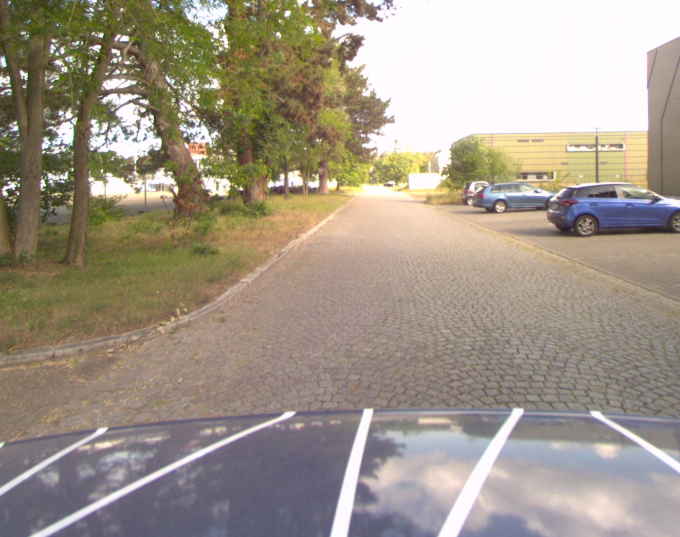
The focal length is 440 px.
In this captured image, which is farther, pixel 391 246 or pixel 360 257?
pixel 391 246

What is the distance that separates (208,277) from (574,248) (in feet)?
28.7

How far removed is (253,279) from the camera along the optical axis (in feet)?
26.1

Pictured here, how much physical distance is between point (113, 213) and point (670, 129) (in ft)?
104

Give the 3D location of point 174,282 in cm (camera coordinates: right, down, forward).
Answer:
(-244, 16, 695)

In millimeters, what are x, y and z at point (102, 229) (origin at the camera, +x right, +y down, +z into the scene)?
(-6893, -1232, 13502)

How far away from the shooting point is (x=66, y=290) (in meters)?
6.70

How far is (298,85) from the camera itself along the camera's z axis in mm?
11279

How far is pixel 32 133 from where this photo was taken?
22.2 ft

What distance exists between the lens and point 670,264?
844 cm

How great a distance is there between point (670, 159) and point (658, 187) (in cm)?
219

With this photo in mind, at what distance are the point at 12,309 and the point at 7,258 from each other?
1.96 meters

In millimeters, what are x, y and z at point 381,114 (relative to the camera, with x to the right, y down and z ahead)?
(3500, -12684, 34822)

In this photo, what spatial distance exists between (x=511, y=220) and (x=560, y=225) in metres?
5.58

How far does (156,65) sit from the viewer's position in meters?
3.71

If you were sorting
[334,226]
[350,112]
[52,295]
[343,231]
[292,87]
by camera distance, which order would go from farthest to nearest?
[350,112]
[334,226]
[343,231]
[292,87]
[52,295]

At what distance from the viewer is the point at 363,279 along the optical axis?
7.80 m

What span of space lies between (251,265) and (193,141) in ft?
49.0

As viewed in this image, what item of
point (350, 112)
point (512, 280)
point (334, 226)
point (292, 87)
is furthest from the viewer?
point (350, 112)

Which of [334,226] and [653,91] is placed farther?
[653,91]

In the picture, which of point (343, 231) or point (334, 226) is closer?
point (343, 231)

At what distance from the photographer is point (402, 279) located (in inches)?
301

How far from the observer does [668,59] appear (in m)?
24.9
